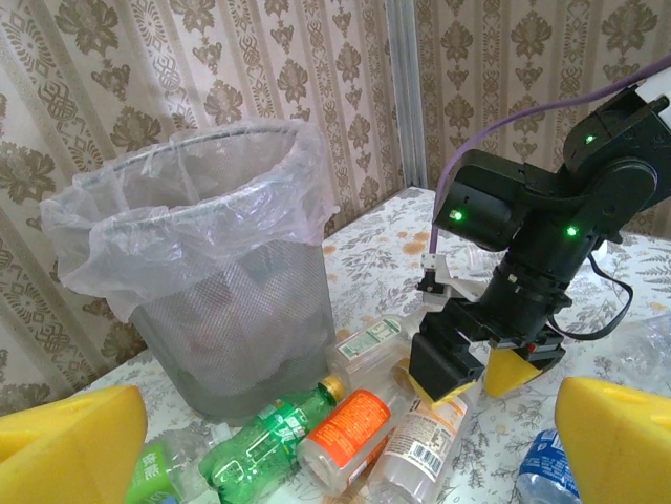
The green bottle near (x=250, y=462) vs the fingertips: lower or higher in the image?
lower
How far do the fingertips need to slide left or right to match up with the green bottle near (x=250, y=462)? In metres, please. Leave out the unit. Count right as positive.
-0.086
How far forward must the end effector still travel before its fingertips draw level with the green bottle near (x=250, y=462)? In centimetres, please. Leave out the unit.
18.6
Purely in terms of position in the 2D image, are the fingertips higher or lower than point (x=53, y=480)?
higher
